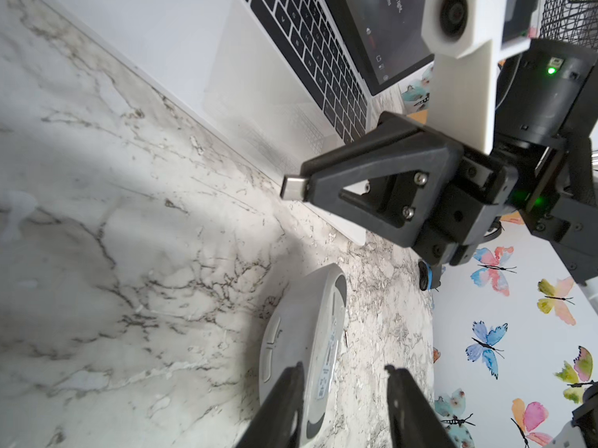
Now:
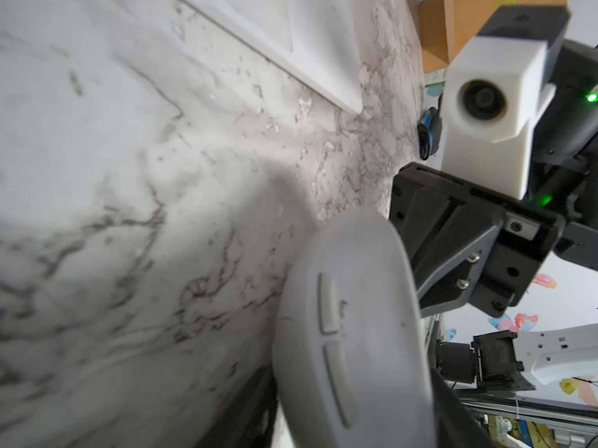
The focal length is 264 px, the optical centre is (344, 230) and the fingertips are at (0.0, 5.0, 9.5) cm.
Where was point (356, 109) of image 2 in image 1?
[361, 242]
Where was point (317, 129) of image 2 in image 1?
[335, 249]
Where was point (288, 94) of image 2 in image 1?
[324, 231]
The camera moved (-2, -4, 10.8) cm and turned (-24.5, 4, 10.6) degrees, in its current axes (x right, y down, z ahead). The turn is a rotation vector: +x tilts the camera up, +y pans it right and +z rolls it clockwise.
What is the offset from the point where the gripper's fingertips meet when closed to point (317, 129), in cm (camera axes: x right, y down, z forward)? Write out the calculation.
In image 1: (335, 249)
Lens distortion: small
Corrected for the turn = (335, 249) rotated by (24.5, -4, -10.6) degrees = (308, 136)
Disparity in x = 308 - 317 = -9 px, too small to triangulate
Depth by eye: about 14.8 cm
Right of the camera: about -1.6 cm
Down from the camera: about -5.3 cm
From the fingertips = (right, down, depth) - fingertips = (-1.6, -5.3, 14.8) - (0.0, 5.0, 9.5) = (-1.6, -10.3, 5.3) cm
Between the fingers? no
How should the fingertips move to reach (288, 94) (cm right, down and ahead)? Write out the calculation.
In image 1: (324, 231)
Lens distortion: small, but non-square pixels can throw off triangulation
Depth by eye: about 12.4 cm
Right of the camera: about -2.7 cm
Down from the camera: about -6.0 cm
From the fingertips = (right, down, depth) - fingertips = (-2.7, -6.0, 12.4) - (0.0, 5.0, 9.5) = (-2.7, -11.0, 2.9) cm
Between the fingers? no
